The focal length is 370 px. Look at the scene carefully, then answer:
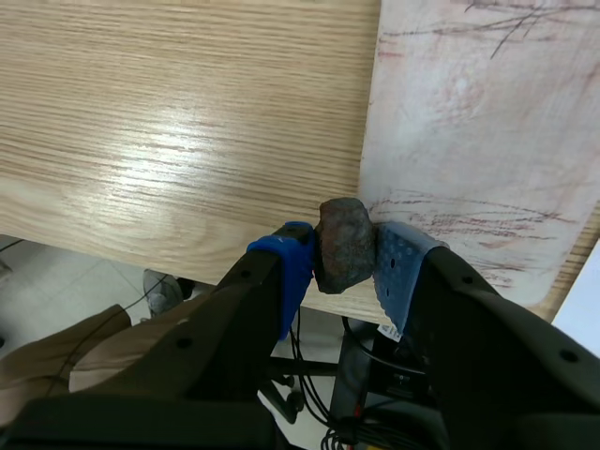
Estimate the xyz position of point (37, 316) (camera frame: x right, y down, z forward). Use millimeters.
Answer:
(-886, 283, 1219)

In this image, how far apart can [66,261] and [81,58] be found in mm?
1137

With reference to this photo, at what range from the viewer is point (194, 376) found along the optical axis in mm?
67

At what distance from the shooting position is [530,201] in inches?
4.28

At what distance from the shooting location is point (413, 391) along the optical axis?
1.319 ft

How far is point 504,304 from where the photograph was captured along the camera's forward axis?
0.087 meters

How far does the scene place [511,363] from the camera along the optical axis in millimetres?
78

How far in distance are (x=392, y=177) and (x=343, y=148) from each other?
1.9 centimetres

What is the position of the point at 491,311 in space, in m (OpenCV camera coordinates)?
(0.043, 0.018, 0.084)

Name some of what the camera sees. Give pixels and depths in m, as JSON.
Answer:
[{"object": "pale streak plate", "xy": [478, 131], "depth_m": 0.102}, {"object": "brownish-grey mineral", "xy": [344, 246], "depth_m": 0.136}]

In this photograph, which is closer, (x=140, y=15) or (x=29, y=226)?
(x=140, y=15)

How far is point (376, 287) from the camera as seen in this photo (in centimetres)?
15.2

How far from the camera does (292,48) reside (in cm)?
10.9

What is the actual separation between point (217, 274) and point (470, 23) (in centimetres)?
12.9

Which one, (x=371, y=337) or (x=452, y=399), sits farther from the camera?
(x=371, y=337)

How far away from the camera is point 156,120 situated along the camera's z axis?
13.3 cm

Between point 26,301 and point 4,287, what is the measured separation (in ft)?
0.261

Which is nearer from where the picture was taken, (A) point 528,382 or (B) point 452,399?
(A) point 528,382
